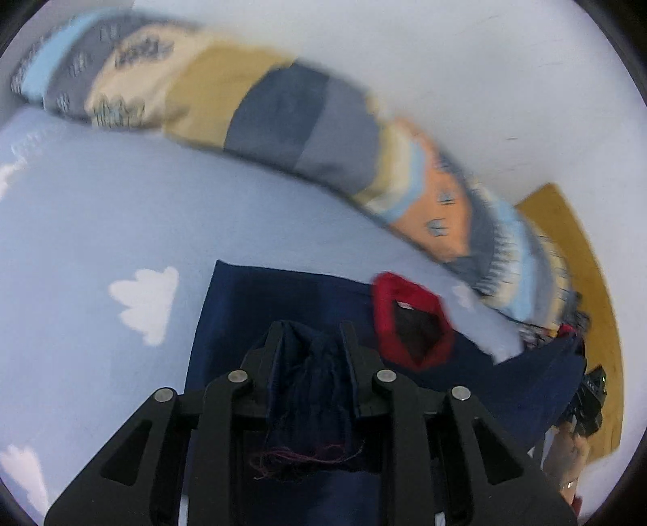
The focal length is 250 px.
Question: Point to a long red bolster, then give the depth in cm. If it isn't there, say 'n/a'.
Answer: n/a

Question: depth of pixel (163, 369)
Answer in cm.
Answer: 15.0

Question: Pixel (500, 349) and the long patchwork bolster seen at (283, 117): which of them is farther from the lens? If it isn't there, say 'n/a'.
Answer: pixel (500, 349)

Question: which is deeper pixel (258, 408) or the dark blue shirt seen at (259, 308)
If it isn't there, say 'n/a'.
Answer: dark blue shirt seen at (259, 308)

